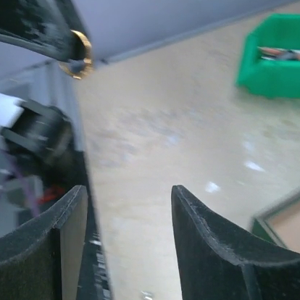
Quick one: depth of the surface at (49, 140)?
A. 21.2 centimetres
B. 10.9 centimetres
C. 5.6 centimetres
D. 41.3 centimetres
D
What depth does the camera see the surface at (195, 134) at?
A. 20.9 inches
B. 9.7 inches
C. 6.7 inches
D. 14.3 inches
A
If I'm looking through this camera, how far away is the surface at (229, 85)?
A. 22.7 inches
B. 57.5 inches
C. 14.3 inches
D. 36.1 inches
A
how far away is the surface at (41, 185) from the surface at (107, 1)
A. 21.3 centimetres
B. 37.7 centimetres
B
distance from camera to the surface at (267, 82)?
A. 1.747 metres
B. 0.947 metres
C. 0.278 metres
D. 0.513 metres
D
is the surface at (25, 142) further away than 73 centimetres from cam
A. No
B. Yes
A
